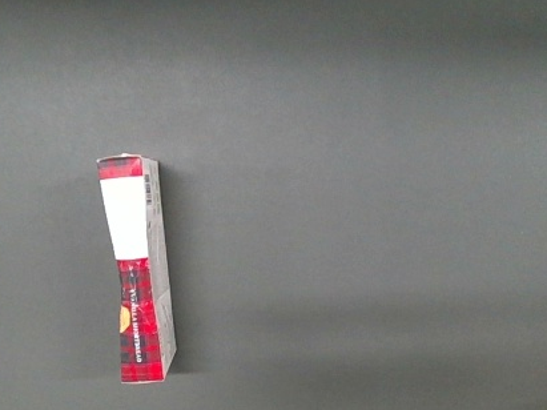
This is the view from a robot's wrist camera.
The image puts the carton at (137, 270) at a depth of 47.6 cm.
